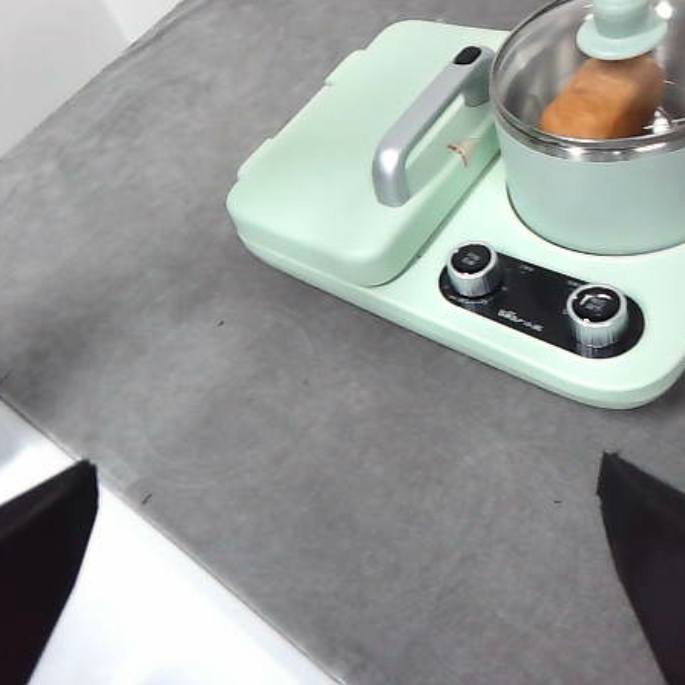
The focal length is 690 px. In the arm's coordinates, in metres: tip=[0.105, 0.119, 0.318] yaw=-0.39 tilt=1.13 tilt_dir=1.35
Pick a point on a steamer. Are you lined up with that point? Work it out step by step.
Steamer: pixel (626, 150)
Where the gripper would land if it went straight down: below the image
Gap right in the image ≈ 0.103 m
Gap up in the image ≈ 0.254 m
Image right, in the arm's axes = (cos(yaw), sin(yaw)) = (cos(-0.39), sin(-0.39)) = (0.925, -0.380)
Image up, in the arm's axes = (-sin(yaw), cos(yaw)) = (0.380, 0.925)
Move = gap right * image right + gap up * image up = 0.103 * (0.925, -0.380) + 0.254 * (0.380, 0.925) = (0.192, 0.196) m
Goal = tip + move = (0.105, 0.119) + (0.192, 0.196) = (0.297, 0.315) m
Distance to move = sqrt(0.192^2 + 0.196^2) = 0.274 m
Lined up (within 0.02 m)? 0.274 >= 0.02, so no
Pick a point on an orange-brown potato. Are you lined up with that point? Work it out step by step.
Orange-brown potato: pixel (601, 98)
Where the gripper would land if it went straight down: below the image
Gap right in the image ≈ 0.103 m
Gap up in the image ≈ 0.305 m
Image right, in the arm's axes = (cos(yaw), sin(yaw)) = (cos(-0.39), sin(-0.39)) = (0.925, -0.380)
Image up, in the arm's axes = (-sin(yaw), cos(yaw)) = (0.380, 0.925)
Move = gap right * image right + gap up * image up = 0.103 * (0.925, -0.380) + 0.305 * (0.380, 0.925) = (0.211, 0.243) m
Goal = tip + move = (0.105, 0.119) + (0.211, 0.243) = (0.316, 0.362) m
Distance to move = sqrt(0.211^2 + 0.243^2) = 0.322 m
Lined up (within 0.02 m)? 0.322 >= 0.02, so no
